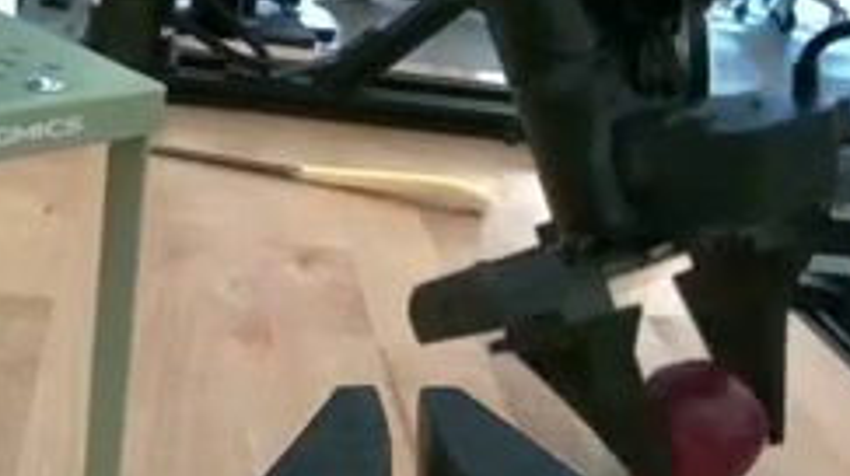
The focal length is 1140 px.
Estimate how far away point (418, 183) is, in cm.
65.4
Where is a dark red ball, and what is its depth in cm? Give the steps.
Position in the image: (704, 404)
Edges: (668, 433), (763, 409)
Size in pixels = √((763 − 668)² + (433 − 409)²) = 98 px
Physical size ≈ 3.5 cm
Depth = focal length × physical size ÷ size in pixels = 1140 × 3.5 ÷ 98 = 40.7 cm
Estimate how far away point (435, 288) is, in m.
0.387
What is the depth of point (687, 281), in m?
0.440
